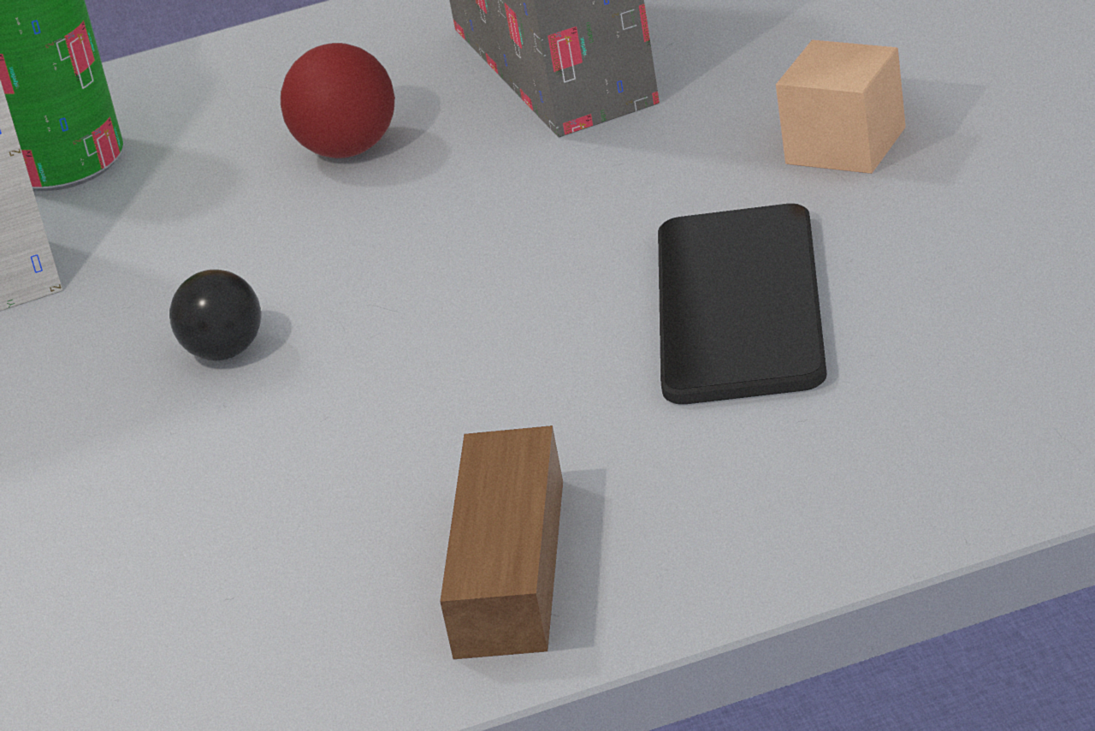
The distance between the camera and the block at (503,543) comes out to 111 cm.
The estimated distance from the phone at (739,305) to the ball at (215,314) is 24 cm.
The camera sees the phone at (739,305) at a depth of 126 cm.
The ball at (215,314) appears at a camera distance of 128 cm.
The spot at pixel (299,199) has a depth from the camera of 143 cm.
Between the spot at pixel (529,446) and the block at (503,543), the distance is 7 cm.
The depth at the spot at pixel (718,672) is 108 cm.
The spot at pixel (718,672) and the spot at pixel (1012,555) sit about 13 cm from each other.
